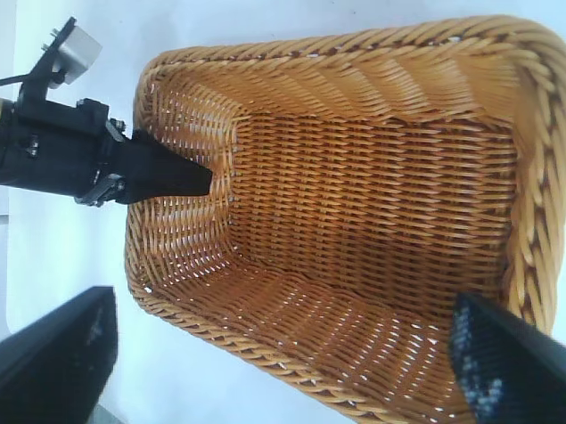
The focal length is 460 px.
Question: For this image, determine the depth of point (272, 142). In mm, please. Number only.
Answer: 354

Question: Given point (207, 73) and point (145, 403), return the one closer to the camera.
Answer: point (207, 73)

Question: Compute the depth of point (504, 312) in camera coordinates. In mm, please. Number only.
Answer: 107

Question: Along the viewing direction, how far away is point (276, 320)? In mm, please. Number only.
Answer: 296

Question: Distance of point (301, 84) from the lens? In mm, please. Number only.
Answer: 276

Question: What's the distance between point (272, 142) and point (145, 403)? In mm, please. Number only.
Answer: 310

